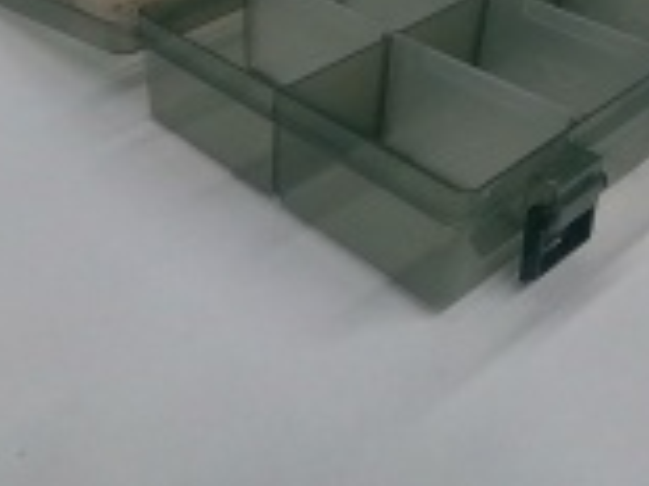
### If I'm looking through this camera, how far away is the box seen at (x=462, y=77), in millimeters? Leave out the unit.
267

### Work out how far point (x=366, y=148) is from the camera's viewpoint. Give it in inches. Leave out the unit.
9

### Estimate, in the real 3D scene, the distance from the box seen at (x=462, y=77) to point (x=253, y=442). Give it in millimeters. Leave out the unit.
120

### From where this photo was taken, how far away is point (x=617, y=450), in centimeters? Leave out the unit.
22

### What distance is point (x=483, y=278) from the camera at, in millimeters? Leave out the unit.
259

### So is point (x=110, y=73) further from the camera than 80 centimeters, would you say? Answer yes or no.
No

